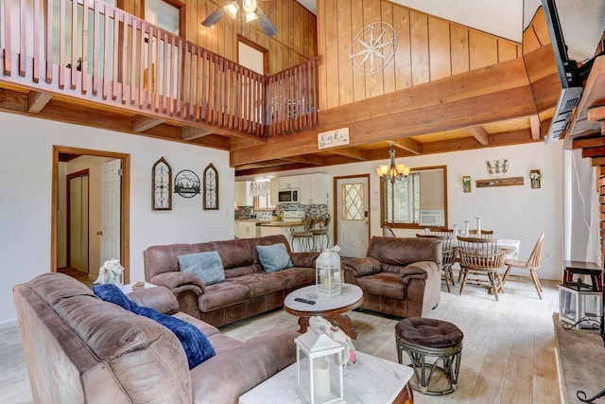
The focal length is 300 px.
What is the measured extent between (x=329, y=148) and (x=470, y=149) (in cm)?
325

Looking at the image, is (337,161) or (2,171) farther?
(337,161)

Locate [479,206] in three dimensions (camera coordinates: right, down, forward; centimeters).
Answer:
(336, 9, 564)

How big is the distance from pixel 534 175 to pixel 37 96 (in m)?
7.05

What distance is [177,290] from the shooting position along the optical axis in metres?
2.84

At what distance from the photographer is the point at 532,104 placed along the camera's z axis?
276 cm

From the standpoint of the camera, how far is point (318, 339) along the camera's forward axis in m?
1.09

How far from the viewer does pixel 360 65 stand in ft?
12.9

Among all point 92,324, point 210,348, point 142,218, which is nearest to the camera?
point 92,324

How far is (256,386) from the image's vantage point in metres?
1.22

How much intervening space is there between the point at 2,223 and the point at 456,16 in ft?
17.6

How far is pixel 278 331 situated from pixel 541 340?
2.80 metres

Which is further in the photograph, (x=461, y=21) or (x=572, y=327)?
(x=461, y=21)

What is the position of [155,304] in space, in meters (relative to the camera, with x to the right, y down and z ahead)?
(-1.16, 0.81, 2.36)

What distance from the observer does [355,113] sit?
154 inches

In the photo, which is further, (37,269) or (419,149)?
(419,149)

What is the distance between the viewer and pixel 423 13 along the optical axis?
3.35 m

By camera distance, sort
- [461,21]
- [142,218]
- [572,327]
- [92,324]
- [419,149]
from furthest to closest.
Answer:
[419,149] → [142,218] → [461,21] → [572,327] → [92,324]

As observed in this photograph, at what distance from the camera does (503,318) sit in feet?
11.2

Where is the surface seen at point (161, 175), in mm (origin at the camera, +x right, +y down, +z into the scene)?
(-2255, -422, 4758)

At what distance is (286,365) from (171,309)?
1457 mm

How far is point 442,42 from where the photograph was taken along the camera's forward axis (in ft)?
10.8

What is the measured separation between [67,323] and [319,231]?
21.2 feet
